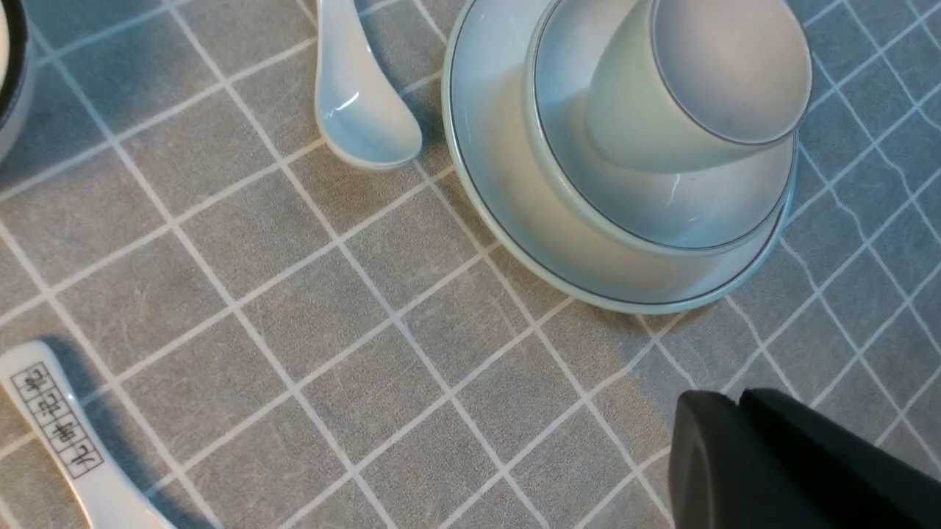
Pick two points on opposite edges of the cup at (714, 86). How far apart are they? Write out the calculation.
Actual span ≈ 8.2 cm
Opposite edges: (590, 86), (811, 86)
Apparent span = 811 − 590 = 221 px
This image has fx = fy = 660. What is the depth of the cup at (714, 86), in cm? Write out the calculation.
Depth = focal length × actual span / apparent span = 660 × 8.2 / 221 = 24.5 cm
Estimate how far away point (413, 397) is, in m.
0.27
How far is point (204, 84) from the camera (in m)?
0.27
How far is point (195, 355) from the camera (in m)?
0.25
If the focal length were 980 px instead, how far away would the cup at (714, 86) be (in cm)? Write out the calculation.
Depth = focal length × actual span / apparent span = 980 × 8.2 / 221 = 36.4 cm
